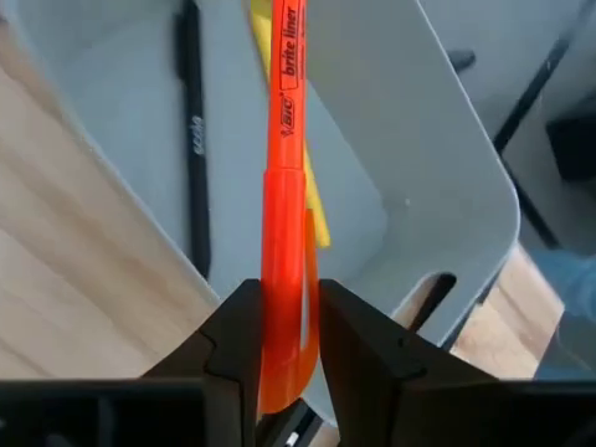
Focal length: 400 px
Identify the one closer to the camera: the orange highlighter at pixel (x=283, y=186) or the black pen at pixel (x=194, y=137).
the orange highlighter
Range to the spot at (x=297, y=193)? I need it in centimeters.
11cm
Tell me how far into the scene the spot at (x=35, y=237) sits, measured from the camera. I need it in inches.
7in
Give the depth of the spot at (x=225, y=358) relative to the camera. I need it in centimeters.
6cm
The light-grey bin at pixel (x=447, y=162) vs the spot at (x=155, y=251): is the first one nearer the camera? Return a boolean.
false
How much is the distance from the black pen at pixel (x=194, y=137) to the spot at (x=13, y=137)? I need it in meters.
0.08m
